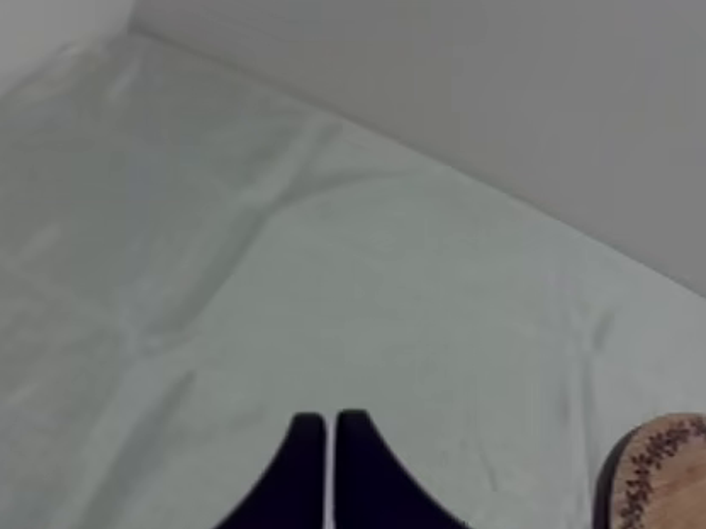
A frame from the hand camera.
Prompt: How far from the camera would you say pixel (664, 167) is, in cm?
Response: I'd estimate 63.2 centimetres.

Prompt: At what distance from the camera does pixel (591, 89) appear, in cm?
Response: Close to 61.3 centimetres.

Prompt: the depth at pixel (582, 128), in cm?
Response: 63.3 centimetres, roughly.

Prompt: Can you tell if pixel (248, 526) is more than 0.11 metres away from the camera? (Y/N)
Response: N

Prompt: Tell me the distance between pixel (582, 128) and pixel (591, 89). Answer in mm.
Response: Around 42 millimetres.

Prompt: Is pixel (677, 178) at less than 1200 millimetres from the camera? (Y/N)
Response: Y

